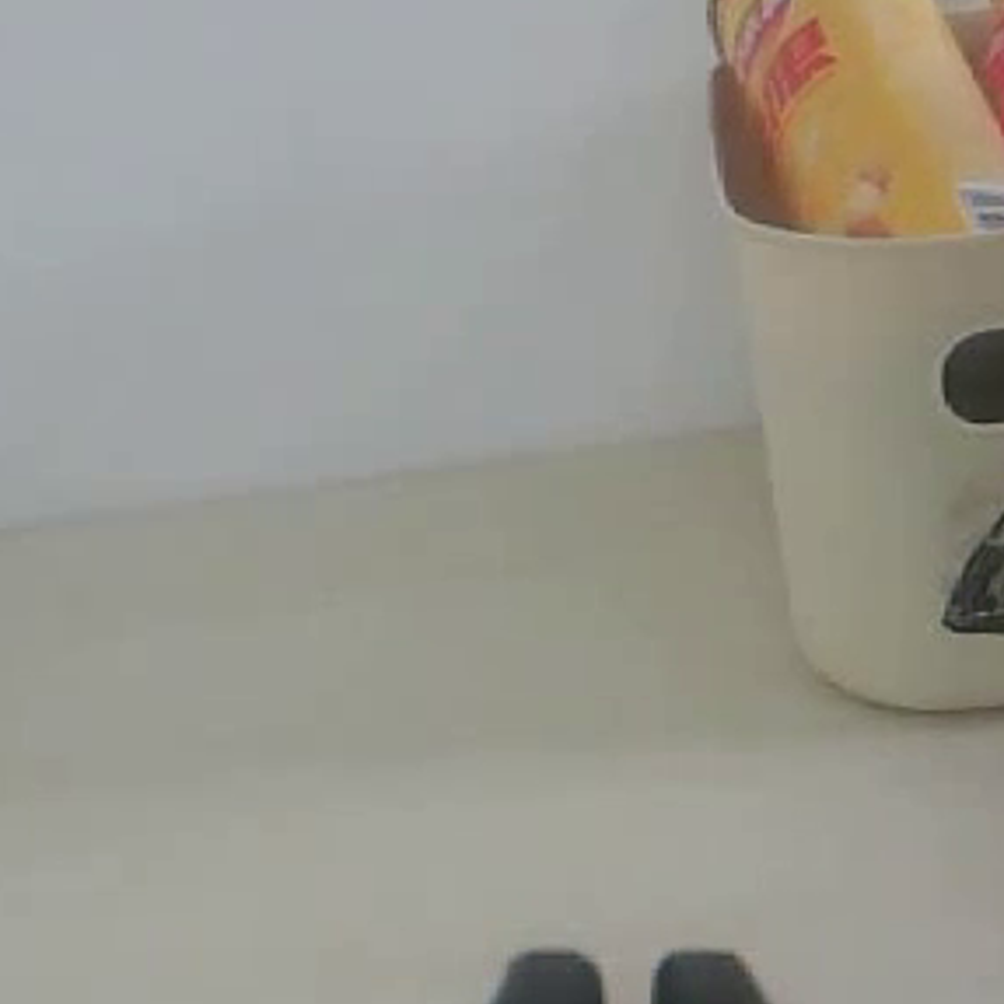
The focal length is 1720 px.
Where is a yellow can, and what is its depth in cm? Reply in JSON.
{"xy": [886, 141], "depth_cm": 47.0}
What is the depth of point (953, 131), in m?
0.471
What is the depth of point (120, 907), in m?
0.464
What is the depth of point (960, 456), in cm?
43.8
